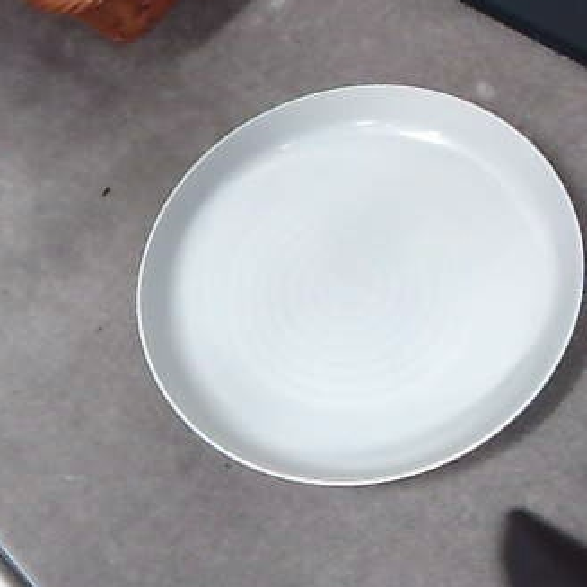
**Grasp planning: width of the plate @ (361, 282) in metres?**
about 0.186m

